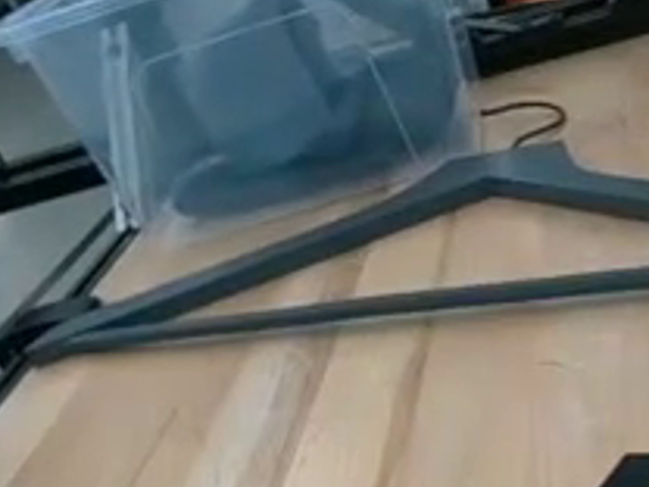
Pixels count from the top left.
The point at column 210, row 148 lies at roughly 62.5 centimetres from the camera.
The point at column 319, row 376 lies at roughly 39.6 centimetres from the camera.
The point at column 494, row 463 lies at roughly 30.3 centimetres from the camera.
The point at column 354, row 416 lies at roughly 35.8 centimetres from the camera.
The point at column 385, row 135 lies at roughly 60.9 centimetres from the camera.
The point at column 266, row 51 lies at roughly 59.1 centimetres from the camera.
